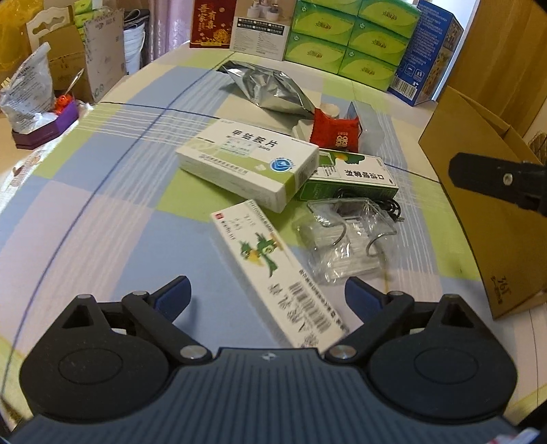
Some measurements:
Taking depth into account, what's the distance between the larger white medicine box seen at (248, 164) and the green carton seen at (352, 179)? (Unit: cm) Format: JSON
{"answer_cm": 10.8}
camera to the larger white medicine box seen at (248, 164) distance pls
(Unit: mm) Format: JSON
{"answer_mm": 210}
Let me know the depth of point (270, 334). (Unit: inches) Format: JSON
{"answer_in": 6.5}
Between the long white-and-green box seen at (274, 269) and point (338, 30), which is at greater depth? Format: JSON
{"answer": "point (338, 30)"}
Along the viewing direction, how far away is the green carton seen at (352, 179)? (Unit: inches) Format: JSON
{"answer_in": 9.7}
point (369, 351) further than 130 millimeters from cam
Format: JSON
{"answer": false}
